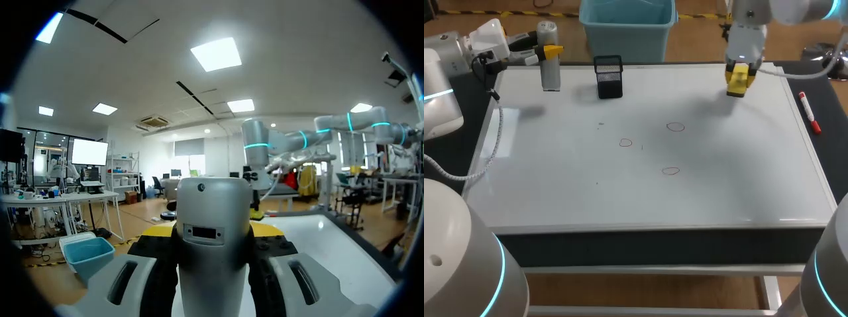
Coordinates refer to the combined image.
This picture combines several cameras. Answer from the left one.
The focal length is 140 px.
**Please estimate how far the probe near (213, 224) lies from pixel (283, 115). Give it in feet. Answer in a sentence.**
The distance separating the probe near (213, 224) and pixel (283, 115) is roughly 13.8 feet.

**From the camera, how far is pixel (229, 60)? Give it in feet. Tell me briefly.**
From the lens, pixel (229, 60) is about 5.3 feet away.

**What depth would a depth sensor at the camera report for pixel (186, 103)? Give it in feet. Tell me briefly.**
The camera depth at pixel (186, 103) is 10.0 feet.

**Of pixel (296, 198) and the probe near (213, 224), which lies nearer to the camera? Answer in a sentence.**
Comparing pixel (296, 198) and the probe near (213, 224), the smaller distance from the camera belongs to the probe near (213, 224).

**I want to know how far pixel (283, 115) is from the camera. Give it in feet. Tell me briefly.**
Looking through the camera, pixel (283, 115) is about 11.6 feet away.

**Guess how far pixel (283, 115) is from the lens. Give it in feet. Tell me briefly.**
The camera depth at pixel (283, 115) is 11.6 feet.

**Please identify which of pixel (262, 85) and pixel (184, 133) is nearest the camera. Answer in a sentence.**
Weighing pixel (262, 85) against pixel (184, 133) for camera distance, the nearer is pixel (262, 85).

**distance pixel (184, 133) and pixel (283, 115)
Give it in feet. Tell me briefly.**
distance from pixel (184, 133) to pixel (283, 115) is roughly 11.4 feet

